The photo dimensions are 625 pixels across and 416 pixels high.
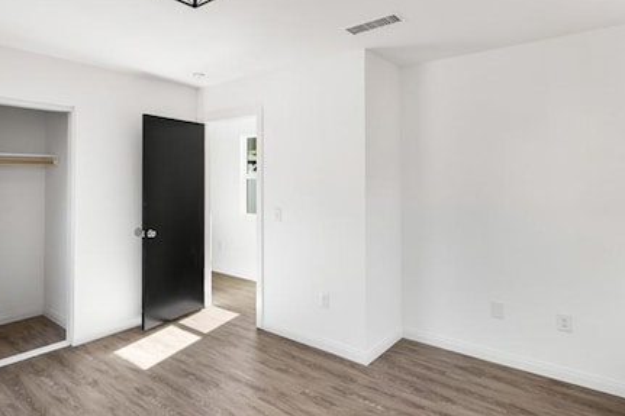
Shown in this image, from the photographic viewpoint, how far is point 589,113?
3056 mm

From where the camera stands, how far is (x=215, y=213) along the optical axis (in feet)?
20.4

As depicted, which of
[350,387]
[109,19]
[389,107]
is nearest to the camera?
[109,19]

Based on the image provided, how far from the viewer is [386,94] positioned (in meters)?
3.53

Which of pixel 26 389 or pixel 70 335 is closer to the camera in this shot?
pixel 26 389

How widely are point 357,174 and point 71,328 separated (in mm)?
2800

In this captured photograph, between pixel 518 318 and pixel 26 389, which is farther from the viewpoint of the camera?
pixel 518 318

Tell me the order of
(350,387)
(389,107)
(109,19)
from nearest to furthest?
(109,19), (350,387), (389,107)

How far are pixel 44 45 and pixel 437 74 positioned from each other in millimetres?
3263

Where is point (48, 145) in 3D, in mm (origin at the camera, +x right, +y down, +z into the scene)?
(-2791, -659, 3743)

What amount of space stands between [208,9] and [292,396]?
8.48ft

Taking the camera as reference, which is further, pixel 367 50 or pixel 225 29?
pixel 367 50

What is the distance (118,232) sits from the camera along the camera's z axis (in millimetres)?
3563

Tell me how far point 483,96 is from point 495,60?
29cm

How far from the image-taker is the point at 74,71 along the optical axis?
10.1 feet

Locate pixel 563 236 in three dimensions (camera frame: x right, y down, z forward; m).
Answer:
(1.79, 0.19, 3.18)

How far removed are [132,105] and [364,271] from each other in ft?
8.72

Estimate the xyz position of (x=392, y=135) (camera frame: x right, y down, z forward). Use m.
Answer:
(0.69, -0.67, 3.66)

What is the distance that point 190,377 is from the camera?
9.50 feet

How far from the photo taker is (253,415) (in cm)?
251

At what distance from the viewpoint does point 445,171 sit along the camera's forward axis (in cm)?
362

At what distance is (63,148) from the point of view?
3.52 meters

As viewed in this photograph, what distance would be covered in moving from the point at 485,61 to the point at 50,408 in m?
4.07
